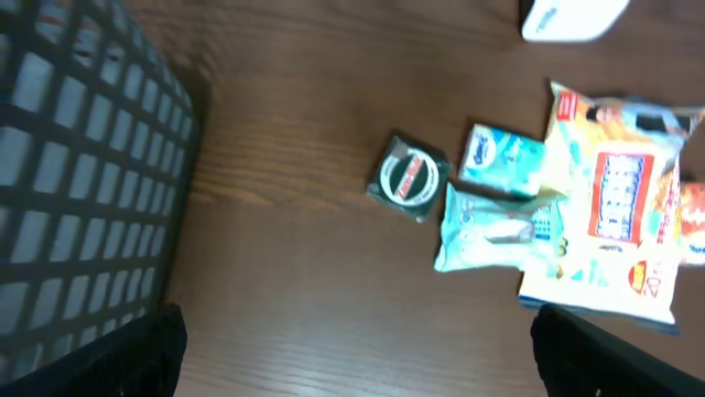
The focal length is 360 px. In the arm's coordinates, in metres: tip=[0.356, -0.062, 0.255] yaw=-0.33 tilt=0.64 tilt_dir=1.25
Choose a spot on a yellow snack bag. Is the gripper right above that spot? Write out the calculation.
Yellow snack bag: pixel (611, 210)
Going straight down, the gripper lands at: (354, 280)
Error right in the image ≈ 0.236 m
Error up in the image ≈ 0.068 m
Image right, in the arm's axes = (cos(yaw), sin(yaw)) = (cos(-0.33), sin(-0.33)) = (0.946, -0.324)
Image up, in the arm's axes = (-sin(yaw), cos(yaw)) = (0.324, 0.946)
Move = error right × image right + error up × image up = 0.236 × (0.946, -0.324) + 0.068 × (0.324, 0.946) = (0.245, -0.012) m
Target = tip + move = (0.356, -0.062) + (0.245, -0.012) = (0.601, -0.074) m
Length of the move = √(0.245² + (-0.012)²) = 0.245 m
Lined up (within 0.02 m)? 0.245 ≥ 0.02, so no
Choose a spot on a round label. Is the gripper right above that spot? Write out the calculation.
Round label: pixel (410, 179)
Going straight down, the gripper lands at: (354, 280)
Error right in the image ≈ 0.052 m
Error up in the image ≈ 0.097 m
Image right, in the arm's axes = (cos(yaw), sin(yaw)) = (cos(-0.33), sin(-0.33)) = (0.946, -0.324)
Image up, in the arm's axes = (-sin(yaw), cos(yaw)) = (0.324, 0.946)
Move = error right × image right + error up × image up = 0.052 × (0.946, -0.324) + 0.097 × (0.324, 0.946) = (0.081, 0.075) m
Target = tip + move = (0.356, -0.062) + (0.081, 0.075) = (0.437, 0.013) m
Length of the move = √(0.081² + 0.075²) = 0.110 m
Lined up (within 0.02 m)? 0.110 ≥ 0.02, so no
